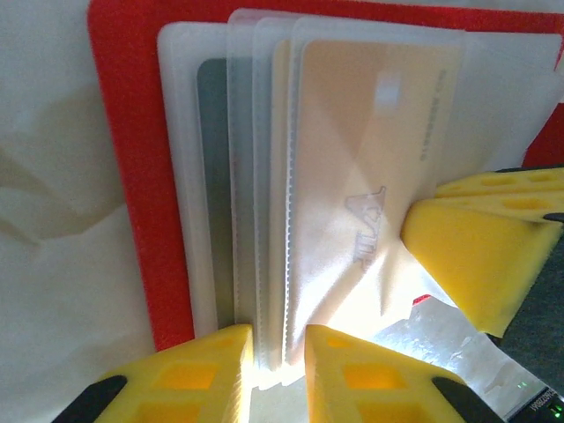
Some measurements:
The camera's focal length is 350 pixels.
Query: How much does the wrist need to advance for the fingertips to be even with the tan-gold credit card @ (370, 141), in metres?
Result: about 0.015 metres
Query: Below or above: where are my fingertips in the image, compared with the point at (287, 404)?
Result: above
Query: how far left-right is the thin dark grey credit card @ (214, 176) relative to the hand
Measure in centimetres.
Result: 1.3 centimetres to the left
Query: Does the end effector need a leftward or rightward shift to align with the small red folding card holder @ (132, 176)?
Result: left
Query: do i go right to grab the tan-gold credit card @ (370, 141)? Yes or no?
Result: yes
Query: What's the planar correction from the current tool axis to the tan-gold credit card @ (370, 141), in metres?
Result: 0.022 metres to the right and 0.051 metres up
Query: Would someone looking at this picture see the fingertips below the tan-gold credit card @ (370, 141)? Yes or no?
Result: yes
